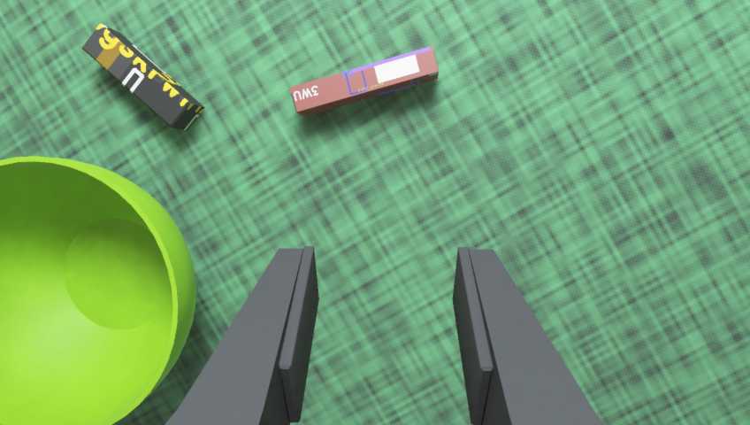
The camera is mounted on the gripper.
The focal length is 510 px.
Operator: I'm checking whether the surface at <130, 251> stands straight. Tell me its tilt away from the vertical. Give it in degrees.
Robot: 90 deg
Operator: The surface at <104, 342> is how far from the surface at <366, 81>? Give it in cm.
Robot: 18.4cm
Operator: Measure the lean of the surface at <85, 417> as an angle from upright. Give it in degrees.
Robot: 7 deg
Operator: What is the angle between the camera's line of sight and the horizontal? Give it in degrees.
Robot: 83 deg
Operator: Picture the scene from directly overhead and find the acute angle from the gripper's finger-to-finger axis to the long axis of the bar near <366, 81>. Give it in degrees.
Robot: 15 deg
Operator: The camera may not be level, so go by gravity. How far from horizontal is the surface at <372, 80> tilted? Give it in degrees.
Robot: 0 deg
